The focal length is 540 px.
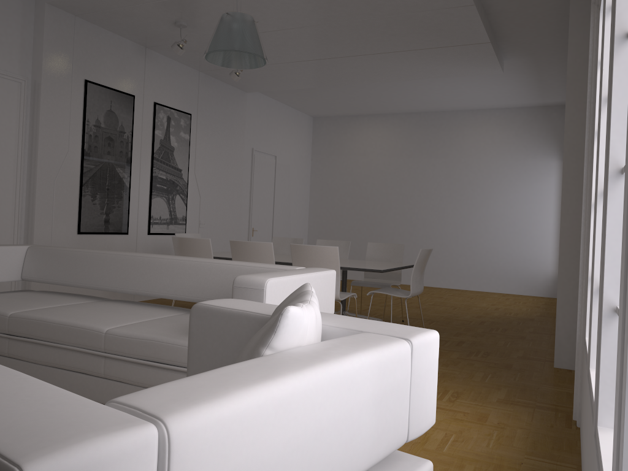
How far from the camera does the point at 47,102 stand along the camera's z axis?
19.1ft

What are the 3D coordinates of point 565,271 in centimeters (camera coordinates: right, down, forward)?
(211, 40, 455)

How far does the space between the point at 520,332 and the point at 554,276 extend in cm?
423

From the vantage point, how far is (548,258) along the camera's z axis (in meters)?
9.91

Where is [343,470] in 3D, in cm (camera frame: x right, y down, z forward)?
(6, 47, 104)

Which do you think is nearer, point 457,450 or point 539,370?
point 457,450

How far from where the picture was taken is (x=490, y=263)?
1034cm

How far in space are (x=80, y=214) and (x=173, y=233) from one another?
1631mm

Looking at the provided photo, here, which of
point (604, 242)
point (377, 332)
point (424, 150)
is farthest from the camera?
point (424, 150)

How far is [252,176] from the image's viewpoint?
32.2ft

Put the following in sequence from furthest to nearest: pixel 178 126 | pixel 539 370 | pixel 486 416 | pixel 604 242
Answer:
pixel 178 126 > pixel 539 370 > pixel 486 416 > pixel 604 242

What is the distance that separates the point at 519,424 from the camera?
10.4 ft

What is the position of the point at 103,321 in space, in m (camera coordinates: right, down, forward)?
(-1.14, 0.53, 2.96)

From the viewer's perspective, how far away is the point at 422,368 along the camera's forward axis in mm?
1329

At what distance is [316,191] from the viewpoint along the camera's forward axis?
39.2ft

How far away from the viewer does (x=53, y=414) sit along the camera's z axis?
27.1 inches

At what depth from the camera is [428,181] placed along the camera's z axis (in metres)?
10.9

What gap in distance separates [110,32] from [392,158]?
6267 millimetres

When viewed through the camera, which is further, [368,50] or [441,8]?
[368,50]

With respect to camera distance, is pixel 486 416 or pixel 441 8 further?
pixel 441 8

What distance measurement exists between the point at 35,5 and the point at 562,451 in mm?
6274

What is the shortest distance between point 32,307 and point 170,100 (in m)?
4.81

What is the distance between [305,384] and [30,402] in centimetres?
42
